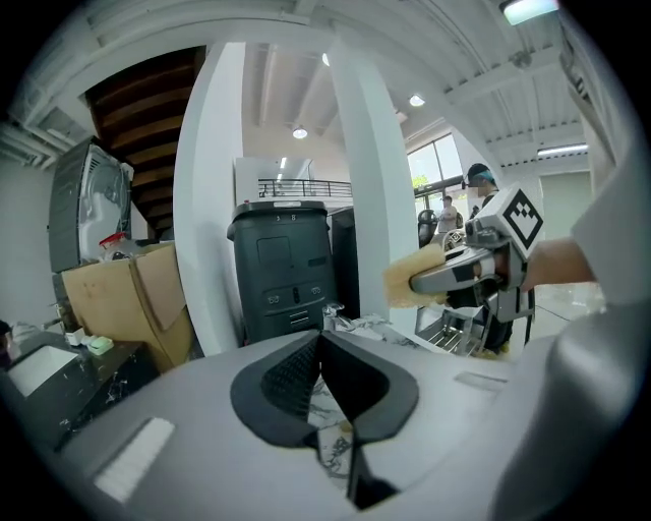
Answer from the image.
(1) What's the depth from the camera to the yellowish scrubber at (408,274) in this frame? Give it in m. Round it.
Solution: Estimated at 0.2 meters.
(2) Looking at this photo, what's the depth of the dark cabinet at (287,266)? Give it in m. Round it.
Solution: Depth: 0.8 meters.
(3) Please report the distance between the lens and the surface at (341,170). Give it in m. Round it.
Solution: Its depth is about 5.5 meters.
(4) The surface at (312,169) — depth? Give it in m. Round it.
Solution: That's 5.3 meters.
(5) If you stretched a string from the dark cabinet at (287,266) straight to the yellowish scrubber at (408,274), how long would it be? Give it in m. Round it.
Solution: Around 0.6 meters.
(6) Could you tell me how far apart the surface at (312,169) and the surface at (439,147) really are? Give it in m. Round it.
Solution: They're about 4.8 meters apart.
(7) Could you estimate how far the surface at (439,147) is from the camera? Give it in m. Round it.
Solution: Depth: 4.0 meters.
